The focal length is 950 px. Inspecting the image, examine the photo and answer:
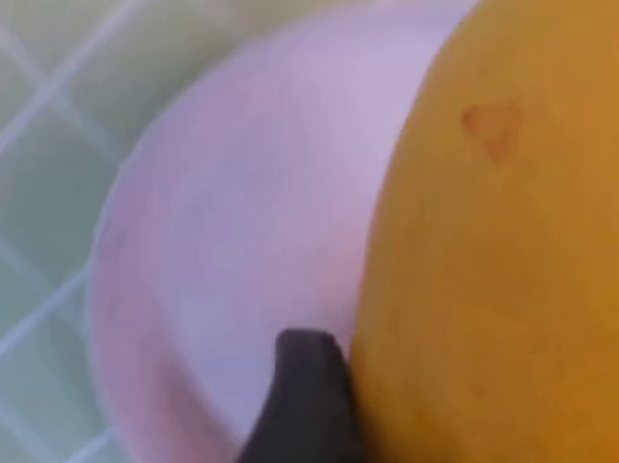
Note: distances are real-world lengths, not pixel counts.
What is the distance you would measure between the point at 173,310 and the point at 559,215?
0.575ft

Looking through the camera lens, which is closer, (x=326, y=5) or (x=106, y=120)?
(x=326, y=5)

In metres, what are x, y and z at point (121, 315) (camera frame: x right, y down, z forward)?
(-0.047, 0.021, 0.238)

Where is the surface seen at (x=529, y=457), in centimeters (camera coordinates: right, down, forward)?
(1.7, 1.7, 7.6)

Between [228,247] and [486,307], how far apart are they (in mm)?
157

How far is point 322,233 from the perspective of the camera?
0.23m

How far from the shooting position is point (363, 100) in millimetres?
211

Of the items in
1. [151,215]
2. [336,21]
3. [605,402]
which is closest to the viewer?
[605,402]

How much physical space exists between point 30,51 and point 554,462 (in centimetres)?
18.7

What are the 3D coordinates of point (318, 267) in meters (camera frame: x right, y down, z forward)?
(0.002, 0.009, 0.230)

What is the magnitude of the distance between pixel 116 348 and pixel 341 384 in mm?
153

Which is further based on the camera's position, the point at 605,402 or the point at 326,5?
the point at 326,5

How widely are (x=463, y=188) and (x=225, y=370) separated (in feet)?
0.56

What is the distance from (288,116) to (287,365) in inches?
4.76

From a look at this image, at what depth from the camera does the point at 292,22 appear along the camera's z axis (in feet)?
0.69

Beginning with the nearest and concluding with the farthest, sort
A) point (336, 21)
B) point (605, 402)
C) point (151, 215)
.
point (605, 402), point (336, 21), point (151, 215)

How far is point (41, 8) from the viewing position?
0.22 m

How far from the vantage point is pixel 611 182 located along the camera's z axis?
73 millimetres

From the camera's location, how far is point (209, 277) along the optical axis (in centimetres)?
23.7

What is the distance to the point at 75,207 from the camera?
0.24m

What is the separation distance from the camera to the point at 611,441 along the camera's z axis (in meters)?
0.07

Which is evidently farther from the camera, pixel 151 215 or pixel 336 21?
pixel 151 215

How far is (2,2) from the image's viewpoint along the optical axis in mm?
225
